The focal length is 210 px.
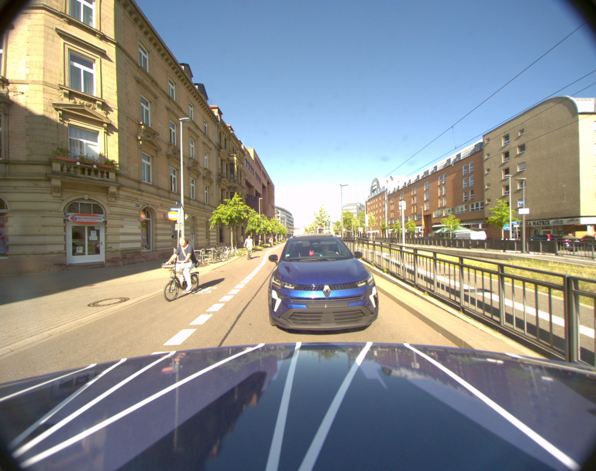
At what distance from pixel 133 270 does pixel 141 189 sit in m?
5.48

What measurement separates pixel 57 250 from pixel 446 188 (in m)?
65.3

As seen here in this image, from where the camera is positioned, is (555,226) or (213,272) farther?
(555,226)

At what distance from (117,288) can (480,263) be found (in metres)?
16.6

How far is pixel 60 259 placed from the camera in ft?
33.6

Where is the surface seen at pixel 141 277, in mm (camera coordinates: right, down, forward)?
(-7252, 1803, 9654)

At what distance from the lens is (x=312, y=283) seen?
3.10 meters

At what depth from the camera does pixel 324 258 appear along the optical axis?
501cm

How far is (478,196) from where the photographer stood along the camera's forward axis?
40.4 metres

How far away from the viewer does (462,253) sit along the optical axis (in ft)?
49.1

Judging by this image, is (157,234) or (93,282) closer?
(93,282)

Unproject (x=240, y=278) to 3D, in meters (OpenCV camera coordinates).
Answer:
(-2.49, 1.74, 8.93)

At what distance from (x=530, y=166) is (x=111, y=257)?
49.4 meters

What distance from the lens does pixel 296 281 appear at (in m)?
3.22

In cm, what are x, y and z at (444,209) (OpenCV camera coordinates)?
(3481, -668, 5008)

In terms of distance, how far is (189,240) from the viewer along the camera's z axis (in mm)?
19148

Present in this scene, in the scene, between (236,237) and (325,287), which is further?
(236,237)

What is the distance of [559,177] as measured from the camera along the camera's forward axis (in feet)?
89.0

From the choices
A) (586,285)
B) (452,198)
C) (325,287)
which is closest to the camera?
(325,287)

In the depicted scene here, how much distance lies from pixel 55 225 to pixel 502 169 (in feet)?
173

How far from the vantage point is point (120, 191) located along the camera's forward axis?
11.9m

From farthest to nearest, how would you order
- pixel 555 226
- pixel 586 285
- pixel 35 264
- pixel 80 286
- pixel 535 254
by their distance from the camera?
pixel 555 226
pixel 535 254
pixel 35 264
pixel 80 286
pixel 586 285

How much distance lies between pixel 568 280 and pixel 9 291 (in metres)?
18.9
